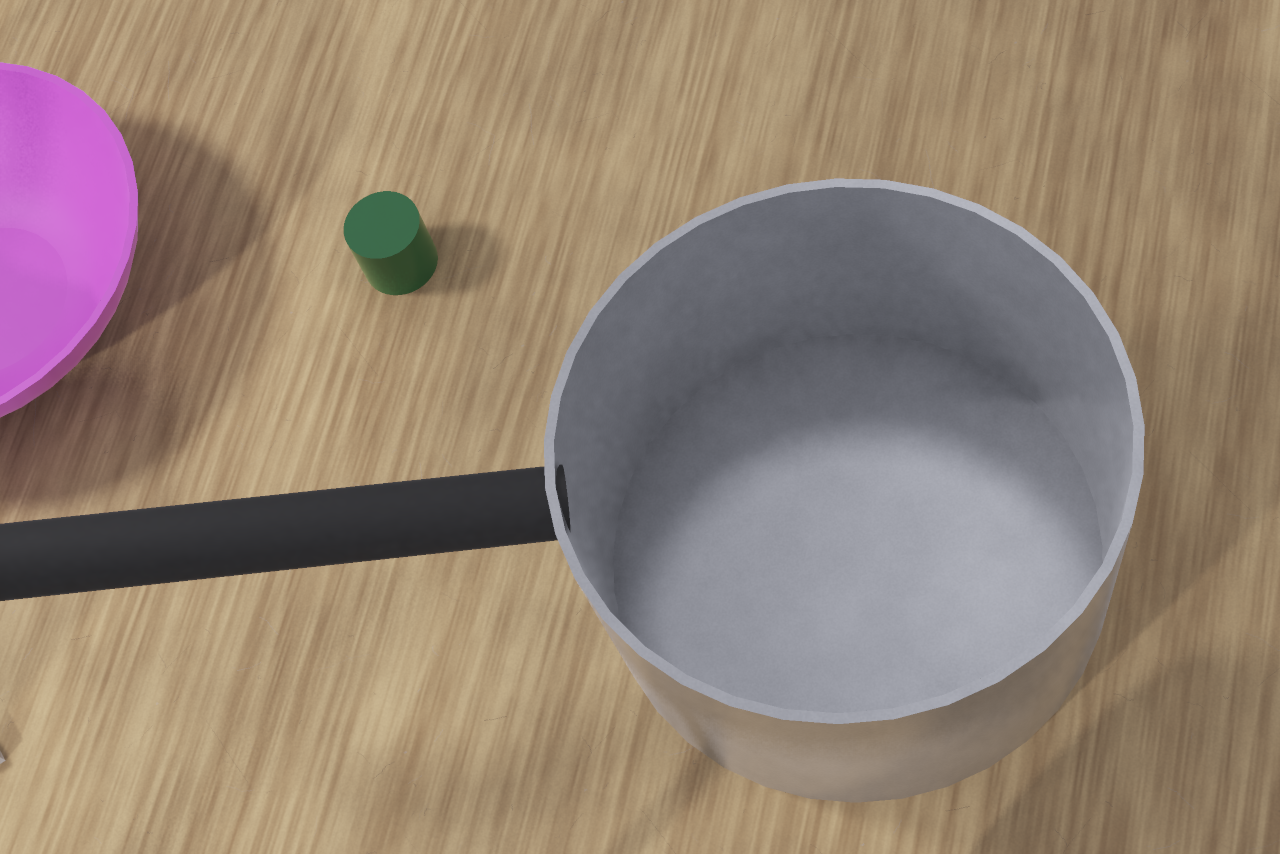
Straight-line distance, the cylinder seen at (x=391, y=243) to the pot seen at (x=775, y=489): 0.162 metres.
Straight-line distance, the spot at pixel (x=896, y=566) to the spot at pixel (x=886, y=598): 0.011 metres.
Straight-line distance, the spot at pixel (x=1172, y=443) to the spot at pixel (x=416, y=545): 0.253 metres.
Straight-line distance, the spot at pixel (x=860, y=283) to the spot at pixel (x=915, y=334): 0.035 metres.
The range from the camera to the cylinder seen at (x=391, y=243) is 0.680 metres.
